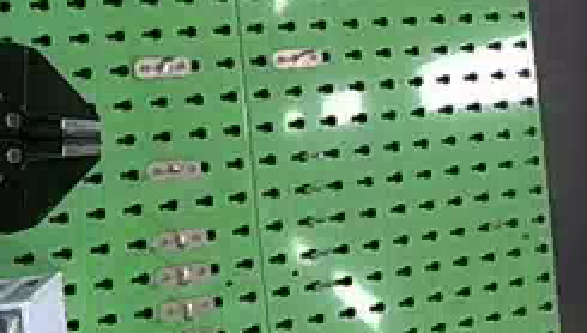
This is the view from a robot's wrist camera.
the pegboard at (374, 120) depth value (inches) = 31.7
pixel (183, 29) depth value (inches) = 30.0
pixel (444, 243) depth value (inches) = 33.0
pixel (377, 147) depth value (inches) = 31.9
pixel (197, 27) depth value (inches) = 29.5
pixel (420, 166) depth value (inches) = 32.4
